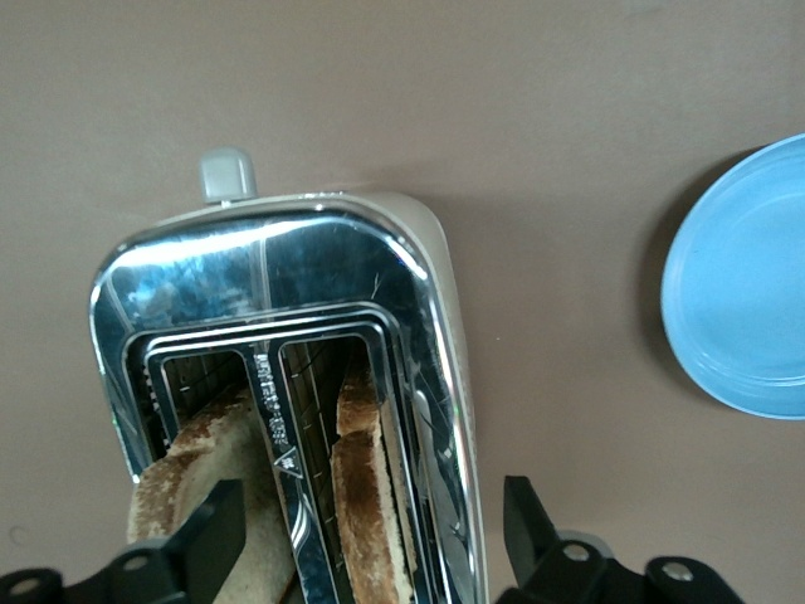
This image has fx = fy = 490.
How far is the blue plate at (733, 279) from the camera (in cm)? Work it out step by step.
Real size: about 17.0 cm
Opposite edges: (733, 169), (733, 405)
Size in the image = 405 - 169 = 236 px
Depth = focal length * real size / size in the image = 490 * 17.0 / 236 = 35.3 cm
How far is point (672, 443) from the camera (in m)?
0.386
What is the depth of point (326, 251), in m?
0.185
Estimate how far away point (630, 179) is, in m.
0.342
